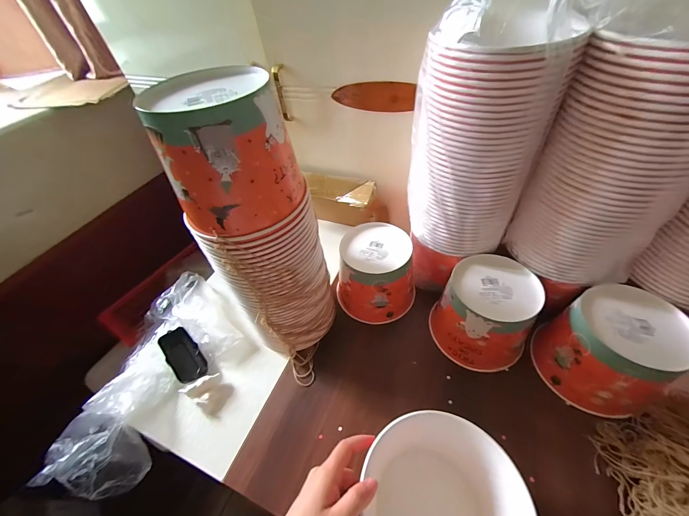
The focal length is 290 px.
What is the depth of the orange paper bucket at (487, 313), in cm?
49.5
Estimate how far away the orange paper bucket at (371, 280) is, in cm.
57.0
